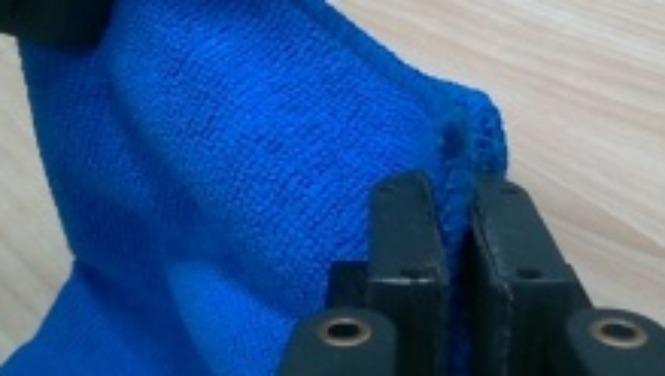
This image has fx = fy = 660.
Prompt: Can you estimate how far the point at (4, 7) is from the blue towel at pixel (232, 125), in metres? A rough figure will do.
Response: 0.06 metres

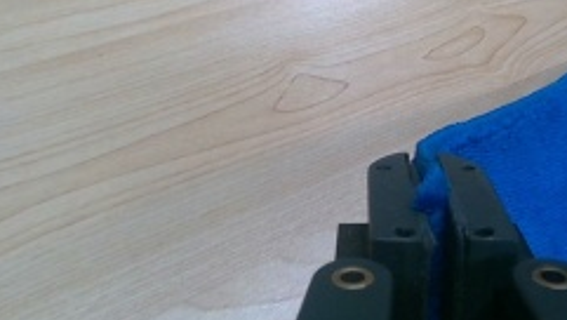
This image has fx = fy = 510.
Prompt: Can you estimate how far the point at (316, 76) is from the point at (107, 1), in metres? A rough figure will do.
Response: 0.09 metres

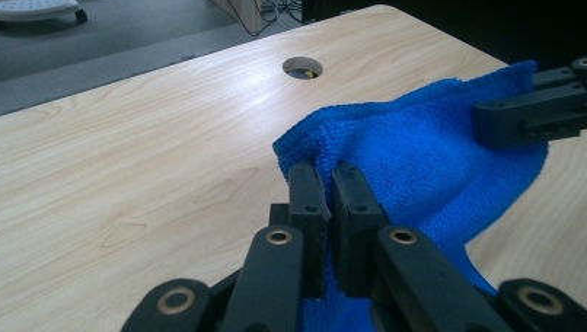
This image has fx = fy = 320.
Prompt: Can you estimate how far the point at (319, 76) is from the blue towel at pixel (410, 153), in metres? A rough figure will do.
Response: 0.27 metres

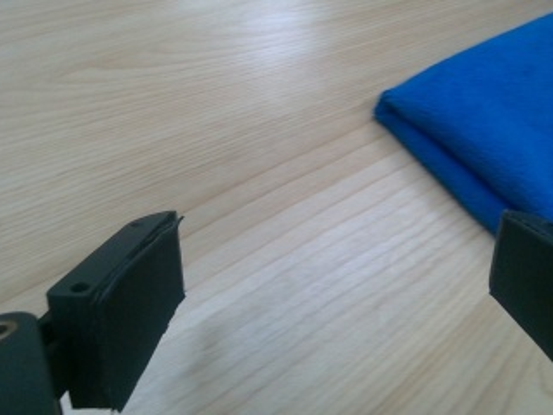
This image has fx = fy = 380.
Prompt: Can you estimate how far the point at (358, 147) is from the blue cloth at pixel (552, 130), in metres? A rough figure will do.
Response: 0.09 metres

